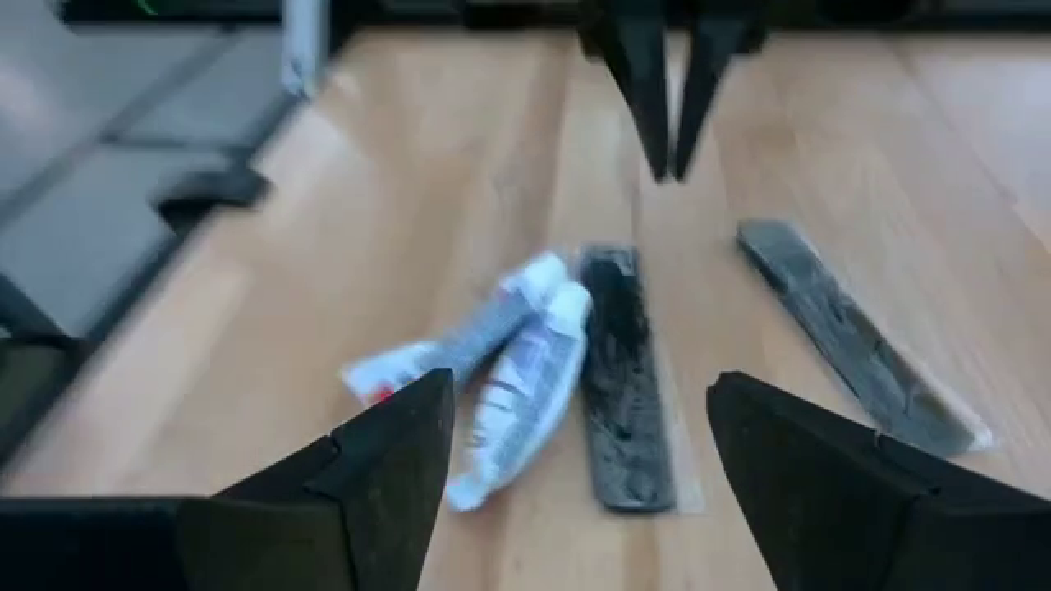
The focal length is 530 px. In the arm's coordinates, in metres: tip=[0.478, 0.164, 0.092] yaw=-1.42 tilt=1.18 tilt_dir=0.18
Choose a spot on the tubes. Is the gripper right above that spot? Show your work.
Tubes: at (529, 381)
Where the gripper would land: (581, 555)
Gap right in the picture ≈ -0.016 m
Gap up in the picture ≈ 0.051 m
Picture right, in the arm's axes = (cos(yaw), sin(yaw)) = (cos(-1.42), sin(-1.42)) = (0.150, -0.989)
Picture up, in the arm's axes = (-sin(yaw), cos(yaw)) = (0.989, 0.150)
Move = gap right × picture right + gap up × picture up = -0.016 × (0.150, -0.989) + 0.051 × (0.989, 0.150) = (0.048, 0.023) m
Target = tip + move = (0.478, 0.164) + (0.048, 0.023) = (0.526, 0.187) m
Distance to move = √(0.048² + 0.023²) = 0.053 m
Lined up (within 0.02 m)? 0.053 ≥ 0.02, so no
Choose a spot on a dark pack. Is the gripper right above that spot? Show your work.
Dark pack: at (621, 378)
Where the gripper would land: (581, 555)
Gap right in the picture ≈ 0.020 m
Gap up in the picture ≈ 0.065 m
Picture right, in the arm's axes = (cos(yaw), sin(yaw)) = (cos(-1.42), sin(-1.42)) = (0.150, -0.989)
Picture up, in the arm's axes = (-sin(yaw), cos(yaw)) = (0.989, 0.150)
Move = gap right × picture right + gap up × picture up = 0.020 × (0.150, -0.989) + 0.065 × (0.989, 0.150) = (0.067, -0.010) m
Target = tip + move = (0.478, 0.164) + (0.067, -0.010) = (0.545, 0.154) m
Distance to move = √(0.067² + (-0.010)²) = 0.068 m
Lined up (within 0.02 m)? 0.068 ≥ 0.02, so no
